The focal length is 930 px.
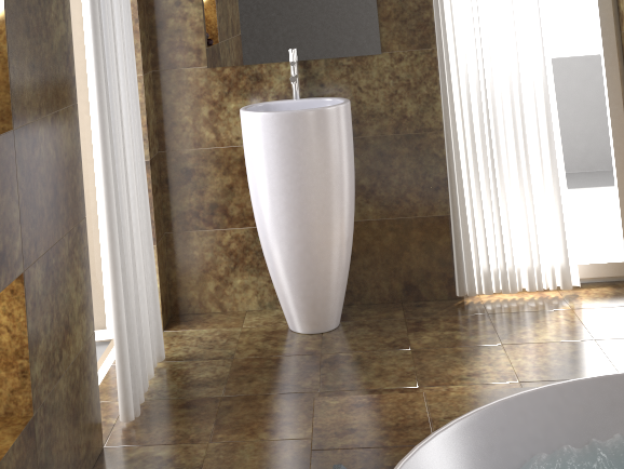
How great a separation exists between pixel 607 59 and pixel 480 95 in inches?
23.7

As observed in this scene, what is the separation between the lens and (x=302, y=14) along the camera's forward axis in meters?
4.02

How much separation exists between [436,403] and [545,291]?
1.46 metres

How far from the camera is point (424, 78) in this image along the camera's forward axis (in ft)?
13.4

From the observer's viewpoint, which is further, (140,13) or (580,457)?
(140,13)

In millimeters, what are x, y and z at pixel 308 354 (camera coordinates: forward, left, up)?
(3824, 19, -430)

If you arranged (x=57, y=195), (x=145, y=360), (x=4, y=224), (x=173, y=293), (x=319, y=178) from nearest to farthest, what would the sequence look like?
(x=4, y=224) < (x=57, y=195) < (x=145, y=360) < (x=319, y=178) < (x=173, y=293)

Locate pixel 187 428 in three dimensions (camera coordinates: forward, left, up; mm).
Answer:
(3293, 406, -594)

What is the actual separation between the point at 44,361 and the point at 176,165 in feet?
5.56

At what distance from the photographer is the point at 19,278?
2.46m

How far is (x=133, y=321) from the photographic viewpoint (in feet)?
11.1

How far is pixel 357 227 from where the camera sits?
13.9 feet

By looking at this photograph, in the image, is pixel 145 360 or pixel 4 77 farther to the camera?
pixel 145 360

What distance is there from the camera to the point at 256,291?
4331 mm

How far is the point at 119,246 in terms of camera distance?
126 inches

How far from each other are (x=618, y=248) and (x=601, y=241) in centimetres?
14

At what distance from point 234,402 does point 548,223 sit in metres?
1.57

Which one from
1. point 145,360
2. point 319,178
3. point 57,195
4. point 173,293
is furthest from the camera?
point 173,293

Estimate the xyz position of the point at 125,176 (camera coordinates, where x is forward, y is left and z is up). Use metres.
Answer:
(3.35, 0.65, 0.19)

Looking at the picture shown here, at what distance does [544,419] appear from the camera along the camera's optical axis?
112 inches

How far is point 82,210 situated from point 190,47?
132 cm

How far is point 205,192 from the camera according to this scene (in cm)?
423

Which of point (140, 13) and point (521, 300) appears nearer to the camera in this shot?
point (140, 13)
